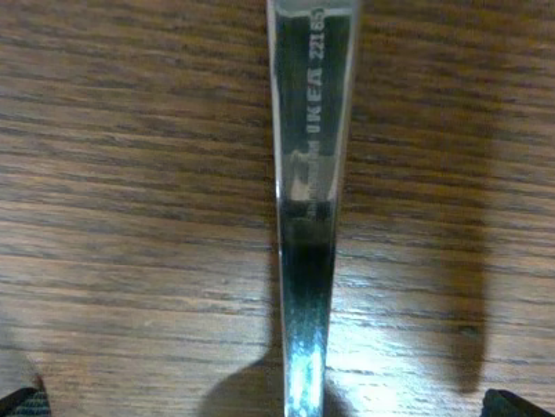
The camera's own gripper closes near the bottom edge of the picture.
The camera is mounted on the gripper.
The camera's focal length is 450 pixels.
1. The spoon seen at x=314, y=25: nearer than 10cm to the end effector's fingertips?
yes
